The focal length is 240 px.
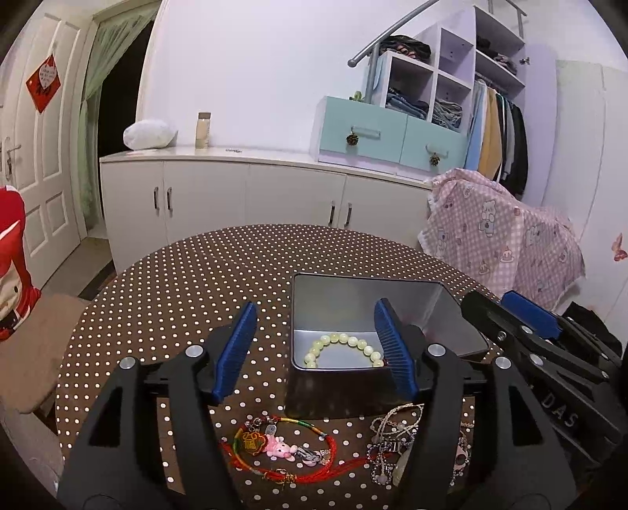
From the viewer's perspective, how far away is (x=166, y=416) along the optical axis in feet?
0.367

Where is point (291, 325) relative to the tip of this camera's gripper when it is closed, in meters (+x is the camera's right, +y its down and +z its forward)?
(-0.014, 0.015, 0.007)

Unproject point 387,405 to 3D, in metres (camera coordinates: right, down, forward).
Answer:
(0.051, 0.114, 0.137)

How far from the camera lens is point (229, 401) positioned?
0.140m

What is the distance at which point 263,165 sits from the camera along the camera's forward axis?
2.874 feet

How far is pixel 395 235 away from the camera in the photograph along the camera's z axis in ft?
3.466

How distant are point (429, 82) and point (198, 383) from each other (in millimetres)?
1307

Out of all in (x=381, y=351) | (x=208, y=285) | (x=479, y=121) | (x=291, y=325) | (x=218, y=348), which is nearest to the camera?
(x=218, y=348)

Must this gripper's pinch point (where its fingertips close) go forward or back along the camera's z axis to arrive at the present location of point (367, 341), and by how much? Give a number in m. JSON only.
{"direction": "forward", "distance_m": 0.086}

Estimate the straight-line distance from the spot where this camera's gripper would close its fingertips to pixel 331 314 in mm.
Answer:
88

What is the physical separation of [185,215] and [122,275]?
766 millimetres

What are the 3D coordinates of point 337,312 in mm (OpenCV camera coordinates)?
(20, 63, 211)

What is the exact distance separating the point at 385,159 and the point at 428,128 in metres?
0.273

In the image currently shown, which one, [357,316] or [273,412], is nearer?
[273,412]

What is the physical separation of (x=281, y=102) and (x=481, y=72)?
127.8 centimetres

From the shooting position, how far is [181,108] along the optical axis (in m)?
1.112

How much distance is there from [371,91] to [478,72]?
85.6cm

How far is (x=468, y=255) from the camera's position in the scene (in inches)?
32.21

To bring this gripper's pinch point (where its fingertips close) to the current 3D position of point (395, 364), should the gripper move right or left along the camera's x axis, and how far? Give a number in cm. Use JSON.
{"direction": "right", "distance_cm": 3.1}

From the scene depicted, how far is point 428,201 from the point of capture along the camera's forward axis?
996 mm

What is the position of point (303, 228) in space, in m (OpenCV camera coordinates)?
(-0.023, -0.027, 0.454)

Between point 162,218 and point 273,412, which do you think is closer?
point 273,412

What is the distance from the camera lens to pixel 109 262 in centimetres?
126.5

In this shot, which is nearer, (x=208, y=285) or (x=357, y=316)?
(x=357, y=316)

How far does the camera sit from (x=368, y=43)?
1040 mm

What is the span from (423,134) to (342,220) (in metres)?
0.562

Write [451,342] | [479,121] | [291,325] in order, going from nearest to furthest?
1. [291,325]
2. [451,342]
3. [479,121]
